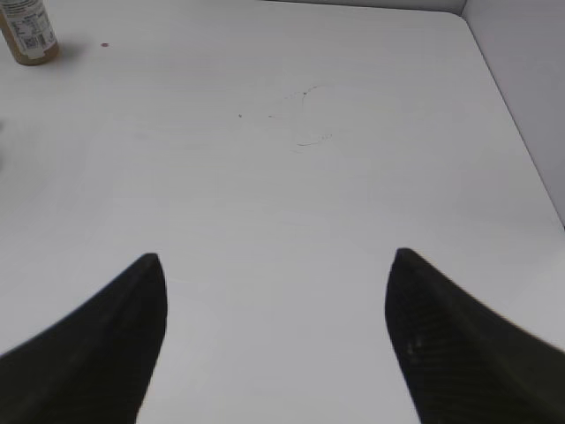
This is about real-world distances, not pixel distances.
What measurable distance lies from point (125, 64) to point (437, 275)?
1.654 feet

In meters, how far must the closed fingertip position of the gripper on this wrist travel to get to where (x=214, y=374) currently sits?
0.215

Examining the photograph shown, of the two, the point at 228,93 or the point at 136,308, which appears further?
the point at 228,93

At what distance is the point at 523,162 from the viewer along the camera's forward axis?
0.453 m

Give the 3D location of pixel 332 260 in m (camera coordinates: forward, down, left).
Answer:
(0.367, 0.055, -0.041)

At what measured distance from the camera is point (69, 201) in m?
0.389

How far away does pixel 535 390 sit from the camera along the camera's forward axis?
62 mm

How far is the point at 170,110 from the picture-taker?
1.553ft

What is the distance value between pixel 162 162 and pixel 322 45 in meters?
0.276

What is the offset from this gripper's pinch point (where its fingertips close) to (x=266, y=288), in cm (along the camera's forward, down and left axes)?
(22.6, 4.9, 1.4)

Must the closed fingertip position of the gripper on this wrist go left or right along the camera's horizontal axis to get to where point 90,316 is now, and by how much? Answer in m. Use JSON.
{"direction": "left", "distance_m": 0.037}

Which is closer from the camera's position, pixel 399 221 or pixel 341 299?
pixel 341 299

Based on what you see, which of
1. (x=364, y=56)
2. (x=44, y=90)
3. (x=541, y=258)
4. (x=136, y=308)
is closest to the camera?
(x=136, y=308)

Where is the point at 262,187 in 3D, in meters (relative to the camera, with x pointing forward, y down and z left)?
(0.412, -0.008, 0.021)

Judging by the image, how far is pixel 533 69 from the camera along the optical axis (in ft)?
1.528

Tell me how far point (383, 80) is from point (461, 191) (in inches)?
7.03

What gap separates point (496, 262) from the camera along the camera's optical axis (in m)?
0.375

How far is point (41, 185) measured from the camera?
0.399m

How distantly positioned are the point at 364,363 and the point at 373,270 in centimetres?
7.7

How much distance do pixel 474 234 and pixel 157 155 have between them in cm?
30.9

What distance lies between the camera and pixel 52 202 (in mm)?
388

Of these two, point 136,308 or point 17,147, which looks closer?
point 136,308

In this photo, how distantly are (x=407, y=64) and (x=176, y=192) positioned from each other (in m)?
0.339

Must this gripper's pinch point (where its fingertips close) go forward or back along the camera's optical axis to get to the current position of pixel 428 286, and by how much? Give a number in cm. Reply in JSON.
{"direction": "back", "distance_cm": 2.4}

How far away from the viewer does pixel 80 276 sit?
1.130ft

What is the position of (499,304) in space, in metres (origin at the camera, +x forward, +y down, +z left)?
(0.352, 0.087, -0.173)

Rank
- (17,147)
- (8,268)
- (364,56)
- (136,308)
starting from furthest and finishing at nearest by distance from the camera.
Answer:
(364,56) > (17,147) > (8,268) > (136,308)
